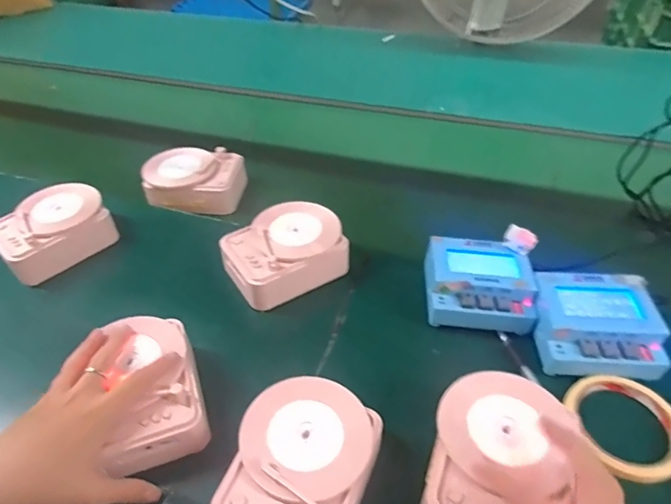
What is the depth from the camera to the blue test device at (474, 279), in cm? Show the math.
Opposite edges: (424, 285), (536, 285)
Actual span across the view ≈ 12.0 cm
Apparent span = 536 − 424 = 112 px
Focal length ≈ 470 px
Distance from the camera = focal length × actual span ÷ apparent span = 470 × 12.0 ÷ 112 = 50.4 cm
